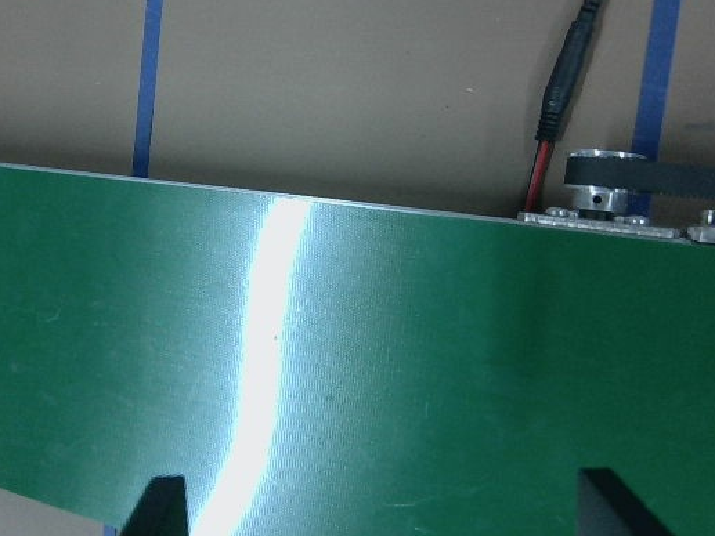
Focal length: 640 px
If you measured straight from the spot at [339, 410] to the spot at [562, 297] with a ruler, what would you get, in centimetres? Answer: 9.0 cm
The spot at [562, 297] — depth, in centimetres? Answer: 21.4 cm
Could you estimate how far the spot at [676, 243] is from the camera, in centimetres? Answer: 20.1 cm
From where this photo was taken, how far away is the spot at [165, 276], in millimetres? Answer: 260 mm
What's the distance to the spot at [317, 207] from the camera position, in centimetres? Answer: 23.8 cm
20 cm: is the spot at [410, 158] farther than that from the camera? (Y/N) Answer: Y
